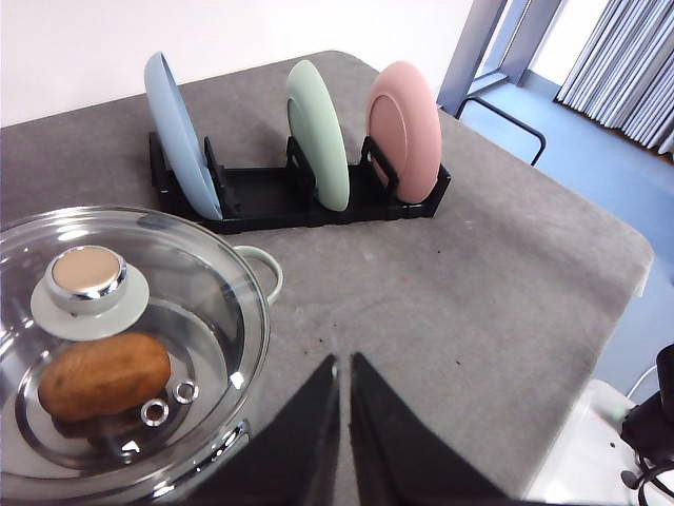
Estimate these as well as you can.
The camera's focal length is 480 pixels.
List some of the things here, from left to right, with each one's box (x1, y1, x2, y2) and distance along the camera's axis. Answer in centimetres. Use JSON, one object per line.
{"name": "glass pot lid", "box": [0, 208, 270, 503], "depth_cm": 29.8}
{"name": "sweet potato", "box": [38, 332, 171, 422], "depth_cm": 36.4}
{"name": "blue plate", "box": [144, 52, 222, 220], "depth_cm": 49.7}
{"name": "black dish rack", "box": [150, 132, 451, 234], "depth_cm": 68.6}
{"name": "green plate", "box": [286, 60, 350, 211], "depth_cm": 56.0}
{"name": "pink plate", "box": [366, 61, 441, 203], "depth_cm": 64.0}

